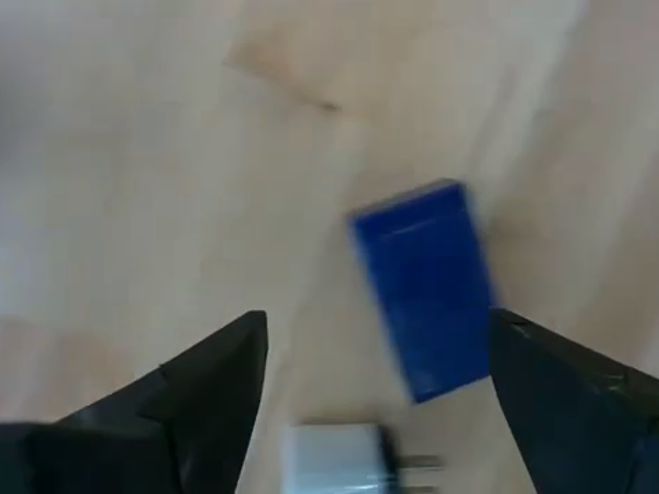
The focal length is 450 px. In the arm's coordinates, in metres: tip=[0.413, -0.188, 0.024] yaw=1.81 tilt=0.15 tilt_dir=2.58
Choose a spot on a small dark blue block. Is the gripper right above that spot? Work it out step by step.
Small dark blue block: at (424, 288)
Going straight down, the gripper lands at: (358, 284)
Error right in the image: about 0.018 m
Error up in the image: about 0.003 m
Image right, in the arm's axes = (cos(yaw), sin(yaw)) = (cos(1.81), sin(1.81)) = (-0.237, 0.972)
Image up, in the arm's axes = (-sin(yaw), cos(yaw)) = (-0.972, -0.237)
Move = error right * image right + error up * image up = 0.018 * (-0.237, 0.972) + 0.003 * (-0.972, -0.237) = (-0.007, 0.017) m
Goal = tip + move = (0.413, -0.188) + (-0.007, 0.017) = (0.406, -0.171) m
Length of the move = sqrt((-0.007)^2 + 0.017^2) = 0.018 m
Lined up (within 0.02 m)? 0.018 < 0.02, so yes
